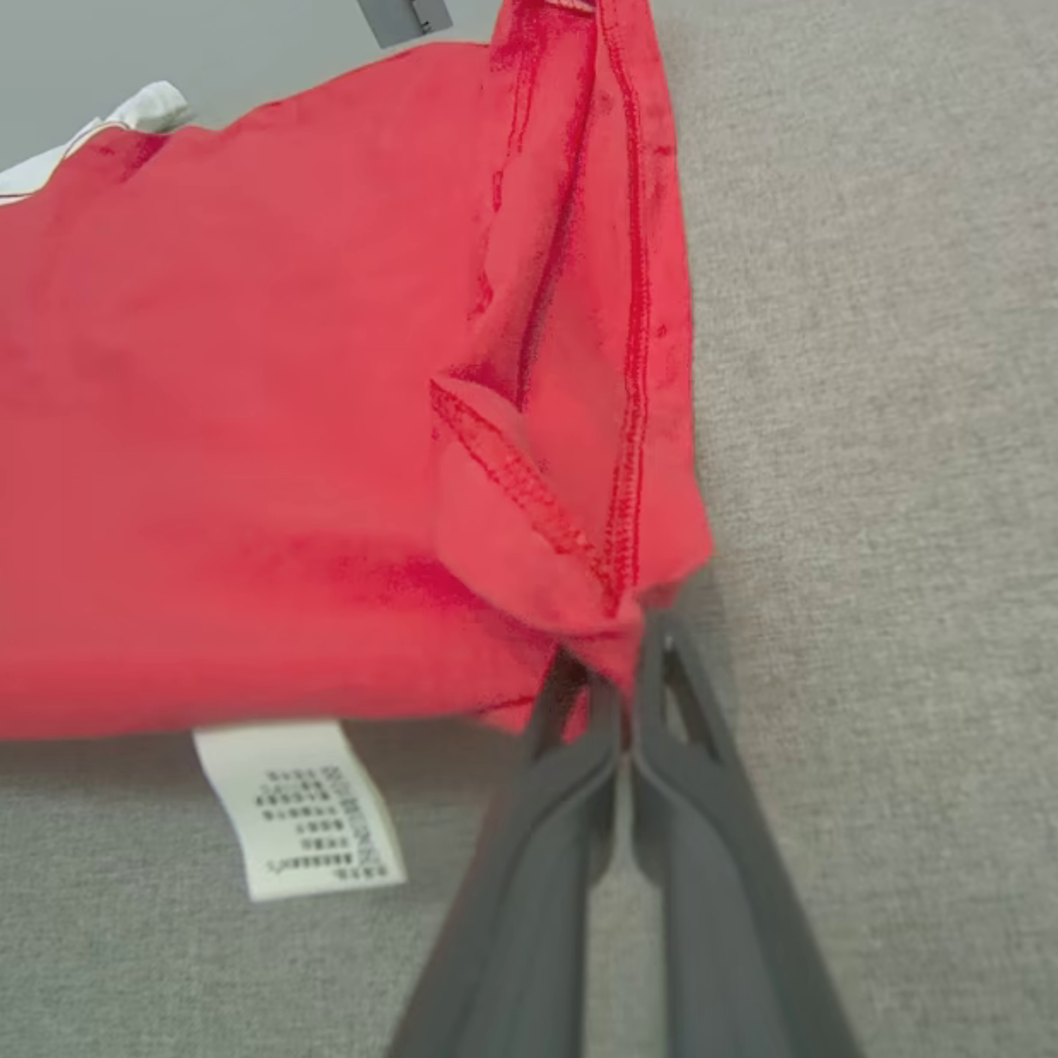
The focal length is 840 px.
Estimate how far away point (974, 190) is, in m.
0.21
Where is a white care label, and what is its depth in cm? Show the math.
Position in the image: (302, 808)
Opposite edges: (272, 725), (333, 892)
Apparent span = √((333 - 272)² + (892 - 725)²) = 178 px
Real span ≈ 3.0 cm
Depth = focal length · real span / apparent span = 840 · 3.0 / 178 = 14.2 cm
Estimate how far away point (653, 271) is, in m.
0.22
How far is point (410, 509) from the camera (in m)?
0.19
